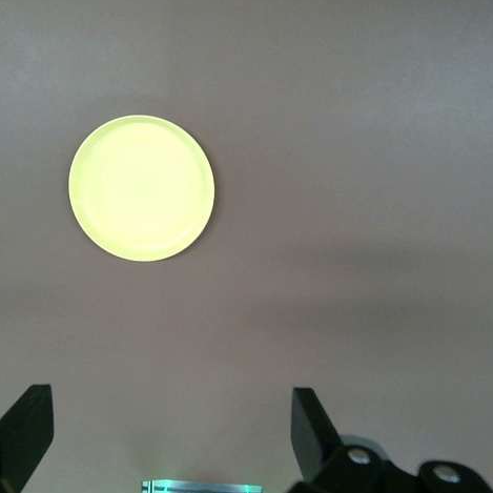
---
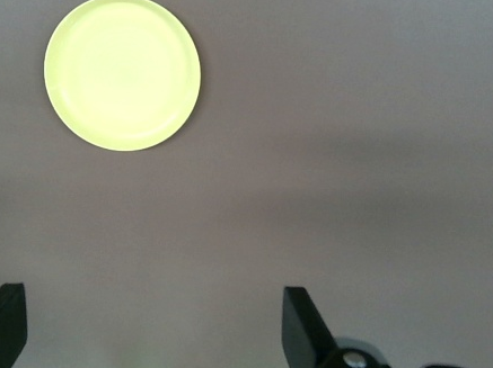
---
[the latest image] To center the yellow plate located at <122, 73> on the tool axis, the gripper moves 65 millimeters left and 96 millimeters up.
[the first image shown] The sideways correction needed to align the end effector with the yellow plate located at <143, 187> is 64 millimeters left.
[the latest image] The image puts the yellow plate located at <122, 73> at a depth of 531 millimeters.
